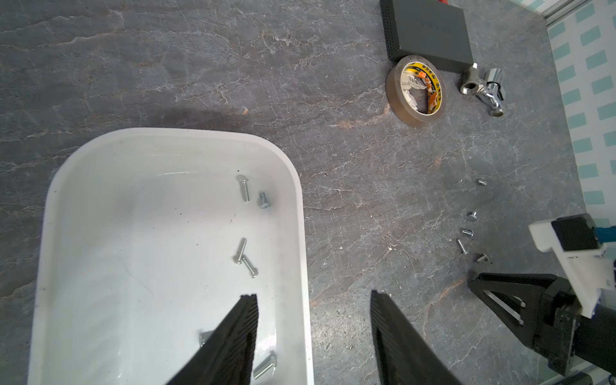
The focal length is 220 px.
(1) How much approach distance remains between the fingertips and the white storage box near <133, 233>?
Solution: about 9.1 centimeters
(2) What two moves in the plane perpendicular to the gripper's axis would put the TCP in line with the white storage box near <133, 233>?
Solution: 15.8 centimeters left and 3.2 centimeters down
